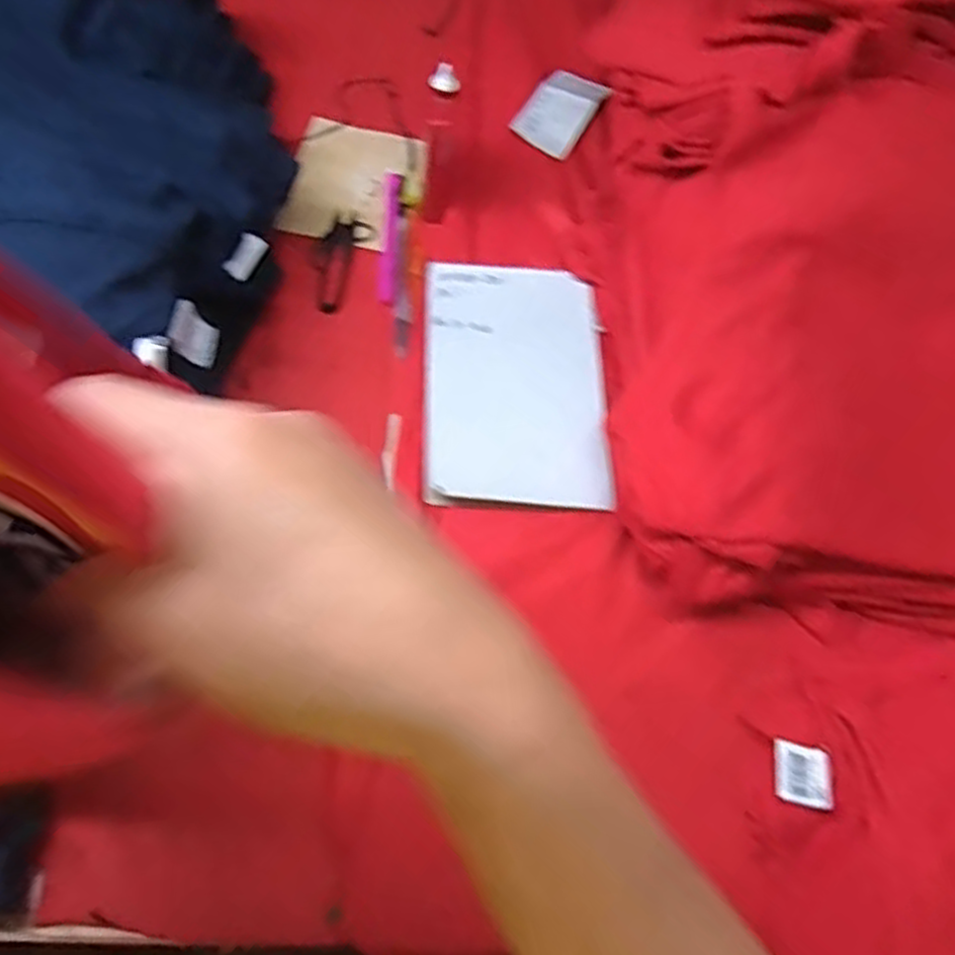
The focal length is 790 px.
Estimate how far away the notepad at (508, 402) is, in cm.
56.6
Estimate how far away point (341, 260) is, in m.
0.61
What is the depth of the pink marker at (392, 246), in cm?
62.2
